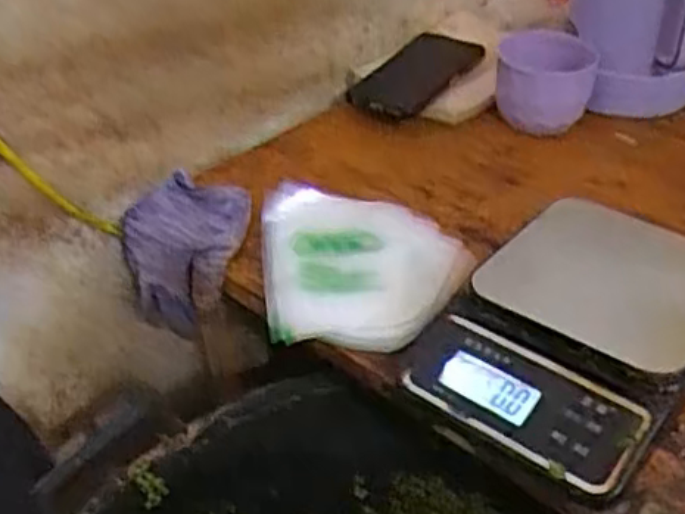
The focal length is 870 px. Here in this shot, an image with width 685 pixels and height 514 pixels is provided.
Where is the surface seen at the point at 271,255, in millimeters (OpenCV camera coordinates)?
(-51, -1, 626)

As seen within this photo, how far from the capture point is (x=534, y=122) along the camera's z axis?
81.8 cm

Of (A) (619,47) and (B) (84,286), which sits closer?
(B) (84,286)

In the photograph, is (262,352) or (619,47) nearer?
(262,352)

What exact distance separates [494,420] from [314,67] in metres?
0.426

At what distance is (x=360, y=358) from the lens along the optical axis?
1.887 ft

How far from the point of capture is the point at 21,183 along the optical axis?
627 millimetres

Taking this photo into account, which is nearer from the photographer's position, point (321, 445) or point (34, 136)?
point (34, 136)

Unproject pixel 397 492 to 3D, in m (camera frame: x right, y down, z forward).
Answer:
(0.046, 0.199, 0.732)

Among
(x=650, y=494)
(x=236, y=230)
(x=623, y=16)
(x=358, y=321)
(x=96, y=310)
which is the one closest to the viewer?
(x=650, y=494)

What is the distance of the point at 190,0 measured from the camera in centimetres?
65.2

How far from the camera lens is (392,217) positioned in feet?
2.212

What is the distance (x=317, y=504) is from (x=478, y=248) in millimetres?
258

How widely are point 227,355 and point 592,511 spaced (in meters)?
0.369

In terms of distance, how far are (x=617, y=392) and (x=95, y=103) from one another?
41.7cm

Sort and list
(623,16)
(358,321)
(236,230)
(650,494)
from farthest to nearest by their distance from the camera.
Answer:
(623,16), (236,230), (358,321), (650,494)

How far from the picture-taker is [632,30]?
829 mm

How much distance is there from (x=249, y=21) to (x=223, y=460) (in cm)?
36.2

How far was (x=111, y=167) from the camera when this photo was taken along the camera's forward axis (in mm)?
683

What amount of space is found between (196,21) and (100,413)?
353mm

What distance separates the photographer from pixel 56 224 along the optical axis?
0.670 m

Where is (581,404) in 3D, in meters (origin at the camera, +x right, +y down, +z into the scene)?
(0.139, 0.086, 0.505)

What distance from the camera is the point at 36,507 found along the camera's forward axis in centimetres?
59.6
